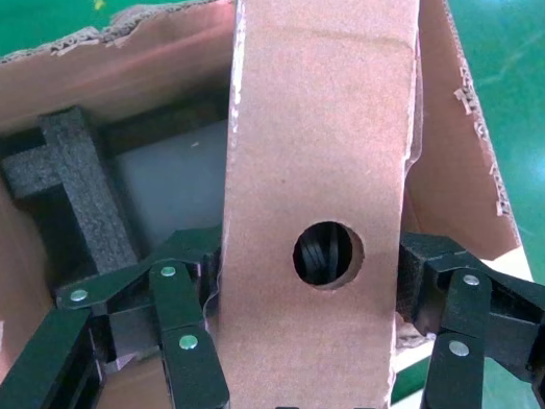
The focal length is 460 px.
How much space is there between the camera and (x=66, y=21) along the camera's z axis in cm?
48.5

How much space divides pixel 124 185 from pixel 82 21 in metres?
0.185

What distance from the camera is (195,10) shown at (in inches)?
12.27

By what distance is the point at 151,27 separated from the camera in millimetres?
309

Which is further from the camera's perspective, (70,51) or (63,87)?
(63,87)

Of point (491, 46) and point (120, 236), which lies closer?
point (120, 236)

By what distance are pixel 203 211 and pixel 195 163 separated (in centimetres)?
6.0

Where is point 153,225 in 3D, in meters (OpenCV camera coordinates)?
(-0.145, 0.026, 0.556)

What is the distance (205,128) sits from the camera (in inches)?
22.05

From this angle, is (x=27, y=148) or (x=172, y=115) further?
(x=172, y=115)

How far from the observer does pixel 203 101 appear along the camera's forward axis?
56.4cm

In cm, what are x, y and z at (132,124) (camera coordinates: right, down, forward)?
(-16.8, -9.6, 54.8)

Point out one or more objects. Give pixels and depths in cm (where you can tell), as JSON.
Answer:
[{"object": "box", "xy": [316, 135]}, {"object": "carton", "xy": [93, 62], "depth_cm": 33.4}]

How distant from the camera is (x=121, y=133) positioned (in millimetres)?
546

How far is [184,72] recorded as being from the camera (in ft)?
1.490

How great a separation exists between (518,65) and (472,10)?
0.099 metres

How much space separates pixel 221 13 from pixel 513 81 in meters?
0.461

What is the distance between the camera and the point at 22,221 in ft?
1.428
